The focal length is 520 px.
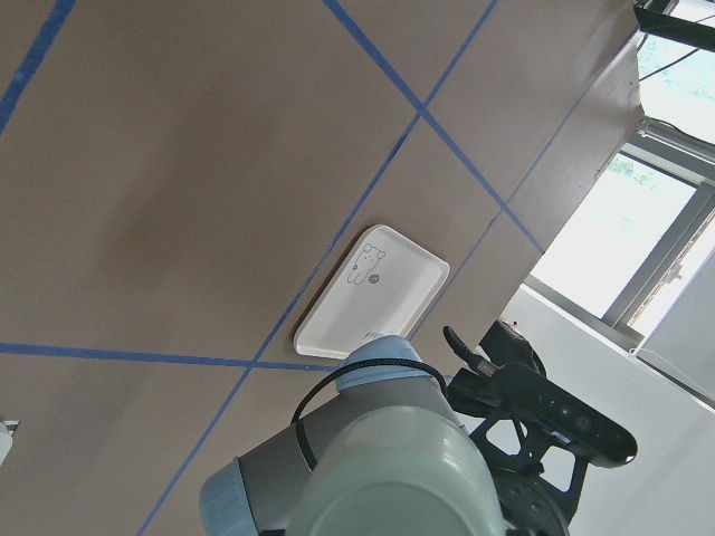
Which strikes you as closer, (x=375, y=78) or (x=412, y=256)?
(x=375, y=78)

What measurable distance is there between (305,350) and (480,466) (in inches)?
20.21

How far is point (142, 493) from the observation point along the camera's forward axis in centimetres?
69.1

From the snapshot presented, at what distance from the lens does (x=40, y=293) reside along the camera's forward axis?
43.1 cm

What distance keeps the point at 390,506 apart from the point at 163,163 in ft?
1.113

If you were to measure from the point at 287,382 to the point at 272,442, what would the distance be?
0.358 meters

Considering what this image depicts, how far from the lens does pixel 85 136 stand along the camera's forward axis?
38.6 centimetres

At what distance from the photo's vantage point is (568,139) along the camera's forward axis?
1.010 m

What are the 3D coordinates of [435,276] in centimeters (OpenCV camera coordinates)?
(13.9, 1.1, 93.1)

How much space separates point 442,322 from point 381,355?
26.11 inches

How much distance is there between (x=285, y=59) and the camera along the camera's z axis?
468mm

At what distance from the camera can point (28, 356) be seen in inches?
17.97

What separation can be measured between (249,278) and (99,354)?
173mm

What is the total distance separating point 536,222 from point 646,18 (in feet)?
1.480

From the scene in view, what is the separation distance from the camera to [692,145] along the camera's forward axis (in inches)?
46.75

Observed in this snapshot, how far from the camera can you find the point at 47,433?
52.0 centimetres

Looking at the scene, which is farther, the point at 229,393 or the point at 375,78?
the point at 229,393

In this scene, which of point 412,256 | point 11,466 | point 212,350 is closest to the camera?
point 11,466

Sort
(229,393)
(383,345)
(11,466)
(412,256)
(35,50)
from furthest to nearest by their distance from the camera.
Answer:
(412,256)
(229,393)
(11,466)
(383,345)
(35,50)

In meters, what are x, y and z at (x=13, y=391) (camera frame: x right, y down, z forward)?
(-0.310, 0.110, 0.466)

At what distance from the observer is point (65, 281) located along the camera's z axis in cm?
44.1

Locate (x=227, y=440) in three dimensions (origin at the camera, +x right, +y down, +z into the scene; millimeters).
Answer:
(-192, 252, 766)

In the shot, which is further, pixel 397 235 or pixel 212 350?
pixel 397 235
